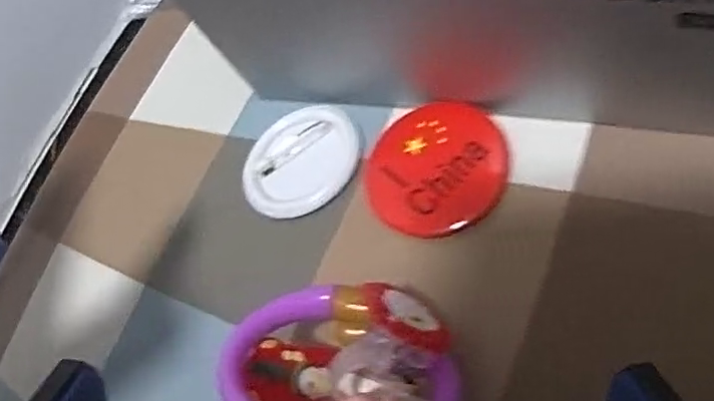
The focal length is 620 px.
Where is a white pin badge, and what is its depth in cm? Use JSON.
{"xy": [301, 162], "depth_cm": 19.9}
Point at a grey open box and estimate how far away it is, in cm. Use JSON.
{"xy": [394, 35], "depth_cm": 16.3}
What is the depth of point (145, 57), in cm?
28.0
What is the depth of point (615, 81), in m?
0.14
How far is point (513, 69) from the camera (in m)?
0.15
